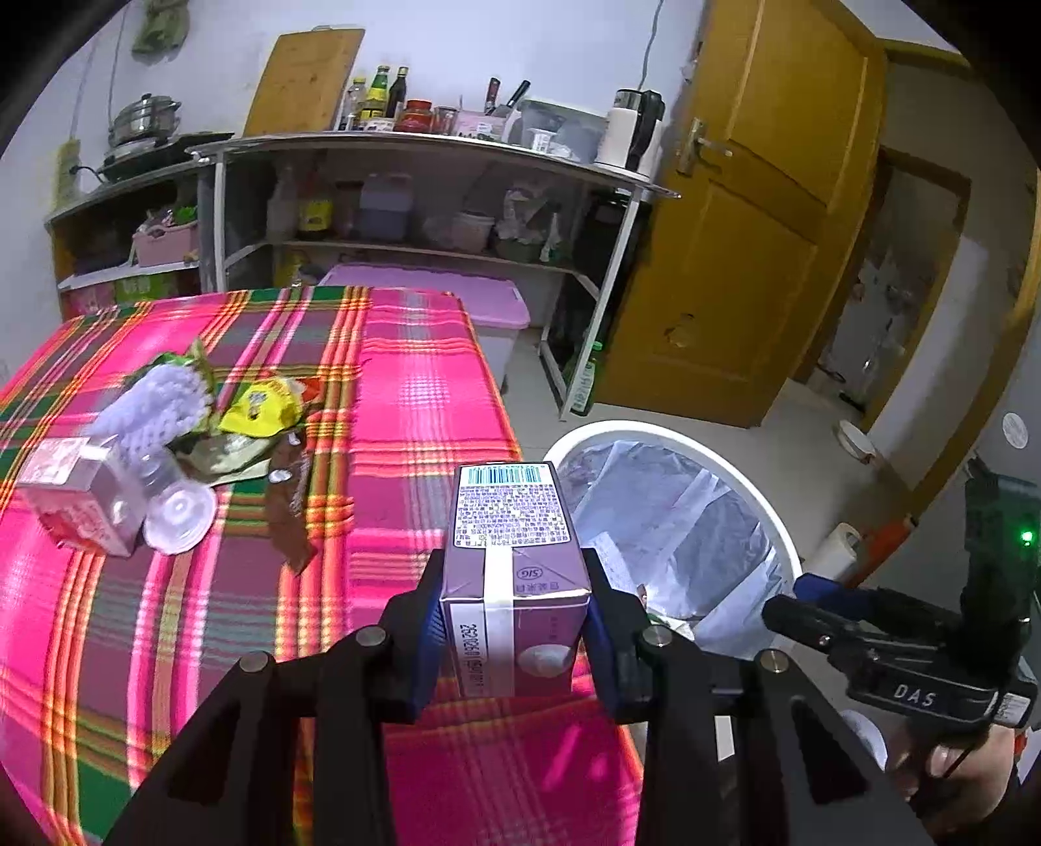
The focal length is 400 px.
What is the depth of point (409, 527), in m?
0.19
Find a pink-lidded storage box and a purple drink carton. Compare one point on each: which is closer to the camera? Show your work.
Pink-lidded storage box: at (493, 304), depth ≈ 95.6 cm
Purple drink carton: at (514, 591), depth ≈ 9.3 cm
Compare the depths: 9.3 < 95.6
Answer: purple drink carton
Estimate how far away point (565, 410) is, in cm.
119.1
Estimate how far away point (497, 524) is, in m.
0.12
